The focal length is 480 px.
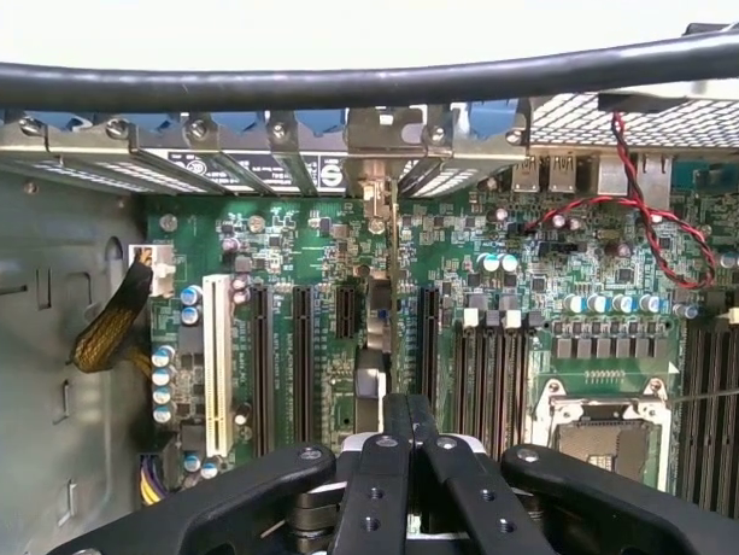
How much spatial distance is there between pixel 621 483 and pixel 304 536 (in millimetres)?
66

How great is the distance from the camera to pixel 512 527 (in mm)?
77

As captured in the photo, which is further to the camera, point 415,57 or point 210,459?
point 210,459

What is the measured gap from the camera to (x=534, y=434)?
9.56 inches

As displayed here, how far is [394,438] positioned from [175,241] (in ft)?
0.531

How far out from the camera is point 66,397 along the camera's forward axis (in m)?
0.176

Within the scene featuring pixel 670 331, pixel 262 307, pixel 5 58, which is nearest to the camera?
pixel 5 58

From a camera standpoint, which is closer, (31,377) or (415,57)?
(415,57)

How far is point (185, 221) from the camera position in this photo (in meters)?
0.230

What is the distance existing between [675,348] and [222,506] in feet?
0.818

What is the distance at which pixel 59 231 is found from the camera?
17.1 cm

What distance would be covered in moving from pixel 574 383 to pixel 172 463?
0.671ft

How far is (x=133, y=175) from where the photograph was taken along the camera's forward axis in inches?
6.28

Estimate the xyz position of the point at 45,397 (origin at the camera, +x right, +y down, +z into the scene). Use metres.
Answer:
(-0.113, 0.042, 0.163)

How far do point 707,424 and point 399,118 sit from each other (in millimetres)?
246

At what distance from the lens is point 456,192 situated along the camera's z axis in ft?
0.773

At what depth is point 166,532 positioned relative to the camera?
0.077 m

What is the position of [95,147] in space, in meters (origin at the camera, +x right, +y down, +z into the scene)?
(-0.069, -0.033, 0.119)

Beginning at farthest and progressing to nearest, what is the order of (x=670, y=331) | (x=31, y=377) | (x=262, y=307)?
(x=670, y=331), (x=262, y=307), (x=31, y=377)

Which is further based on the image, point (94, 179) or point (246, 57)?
point (94, 179)

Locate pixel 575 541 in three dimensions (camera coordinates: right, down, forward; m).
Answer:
(0.042, 0.054, 0.095)

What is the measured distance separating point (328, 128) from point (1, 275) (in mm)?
110

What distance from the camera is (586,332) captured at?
9.59 inches
